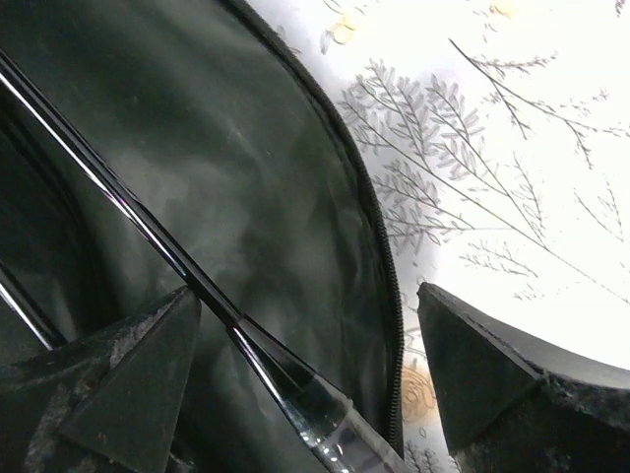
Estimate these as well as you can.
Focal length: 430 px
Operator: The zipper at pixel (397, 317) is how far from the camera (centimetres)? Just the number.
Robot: 19
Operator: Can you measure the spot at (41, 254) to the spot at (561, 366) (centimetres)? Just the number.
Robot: 22
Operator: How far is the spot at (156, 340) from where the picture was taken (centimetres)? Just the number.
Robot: 11
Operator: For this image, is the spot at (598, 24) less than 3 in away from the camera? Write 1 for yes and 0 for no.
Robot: 0
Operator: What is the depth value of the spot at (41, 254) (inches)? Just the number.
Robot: 8
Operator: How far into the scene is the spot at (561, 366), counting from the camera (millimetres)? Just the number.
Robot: 77
